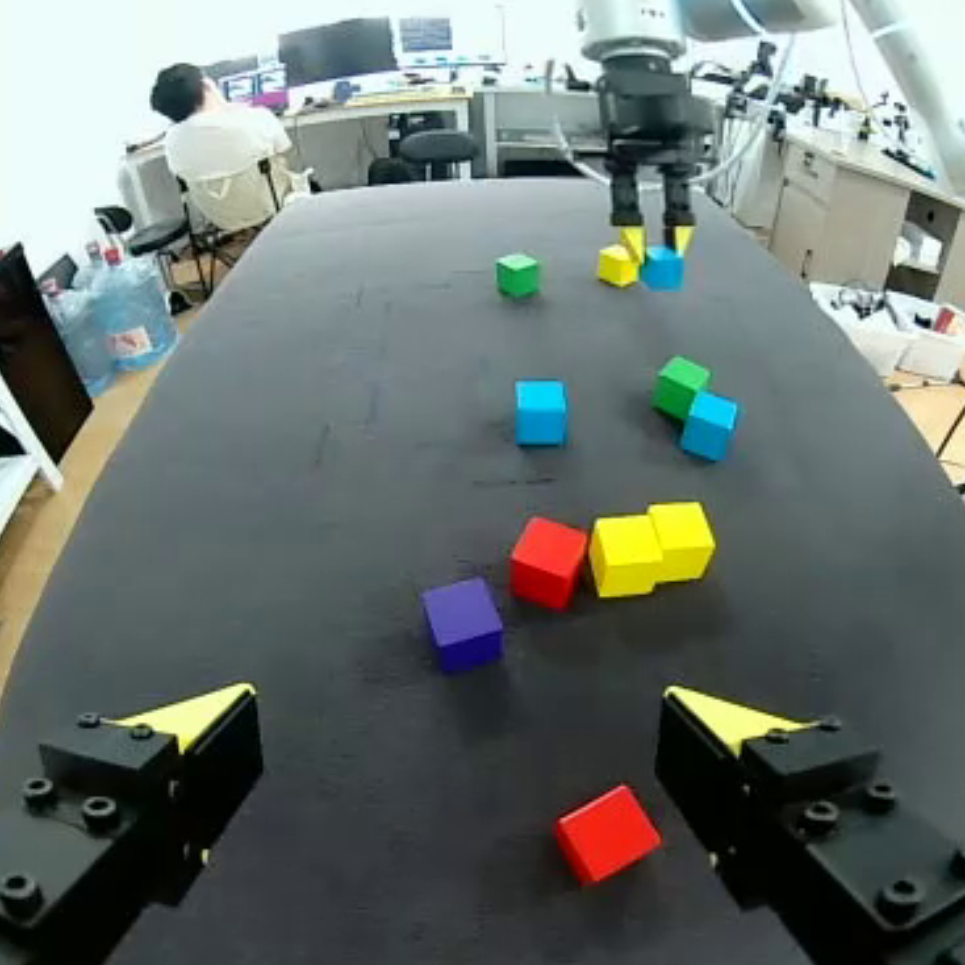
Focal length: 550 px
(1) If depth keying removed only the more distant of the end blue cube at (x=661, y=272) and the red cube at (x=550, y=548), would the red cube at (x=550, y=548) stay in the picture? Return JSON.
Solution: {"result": "yes"}
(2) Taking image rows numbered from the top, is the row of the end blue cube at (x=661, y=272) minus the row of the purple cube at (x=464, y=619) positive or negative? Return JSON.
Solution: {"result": "negative"}
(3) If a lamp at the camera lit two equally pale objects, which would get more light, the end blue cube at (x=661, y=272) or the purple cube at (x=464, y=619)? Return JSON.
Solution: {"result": "the purple cube"}
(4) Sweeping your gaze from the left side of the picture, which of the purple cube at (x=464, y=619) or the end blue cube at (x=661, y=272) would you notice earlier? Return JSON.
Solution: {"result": "the purple cube"}
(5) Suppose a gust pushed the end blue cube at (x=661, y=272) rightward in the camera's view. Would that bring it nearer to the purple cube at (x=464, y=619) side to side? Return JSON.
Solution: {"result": "no"}
